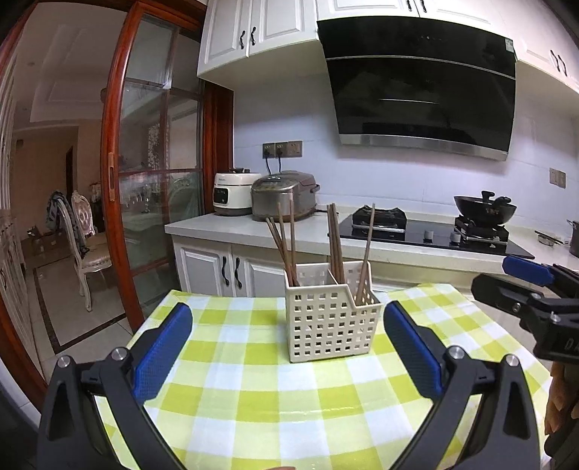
Which one is closer up, the table at (251, 398) or point (144, 296)?
table at (251, 398)
depth of the white basket at (332, 323)
Give it in meters. Roughly is fine. Leave out the unit.
0.32
Is point (315, 136) less than 2 m out from the lens? Reply YES or NO.
YES
Tell me the distance between the white basket at (332, 323) and point (231, 62). Give it in meters. Roughly is fine. Leave out the unit.
1.25
Tell me whether point (397, 180) is closer to the camera than point (254, 96). Reply YES or NO.
YES
